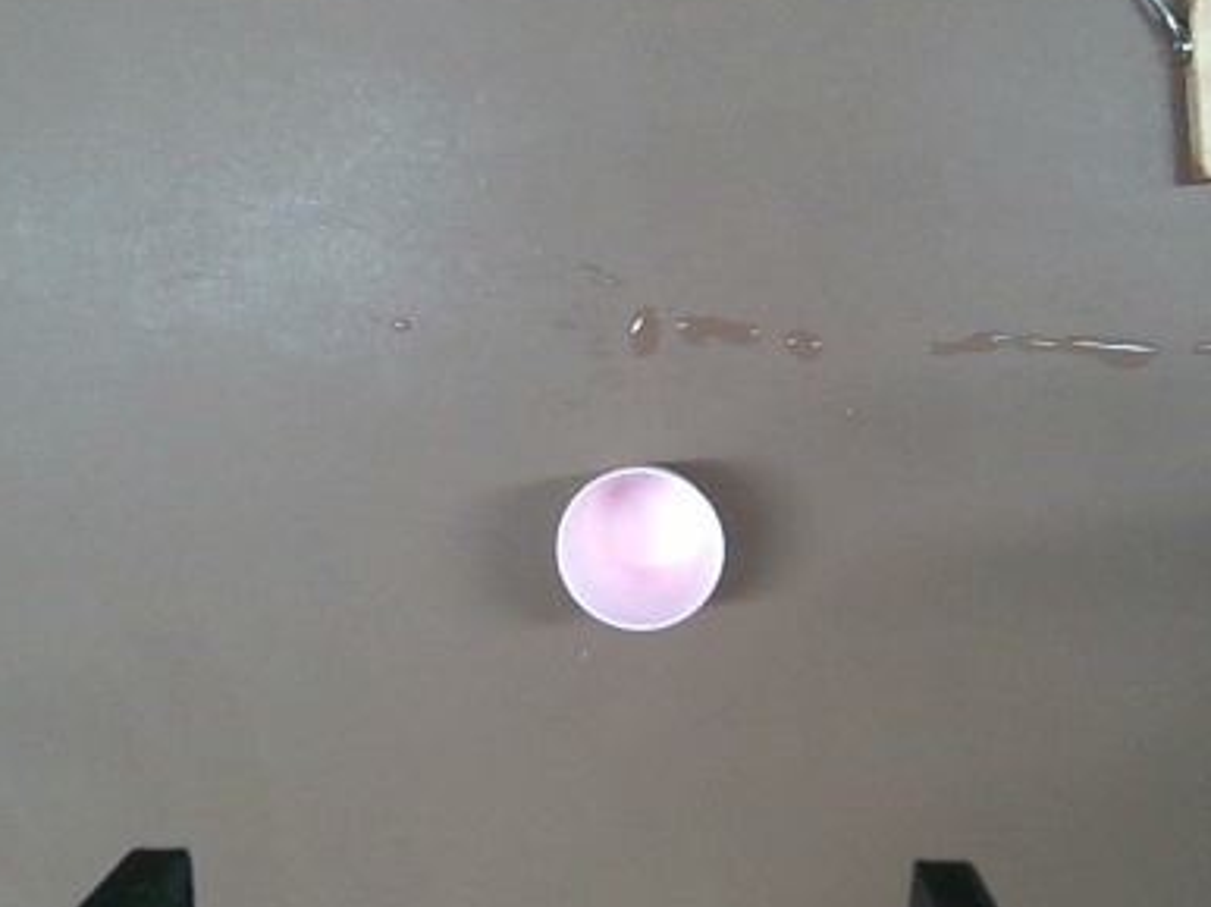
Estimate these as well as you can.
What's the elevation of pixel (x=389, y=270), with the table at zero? 0.000 m.
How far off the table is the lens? 0.635 m.
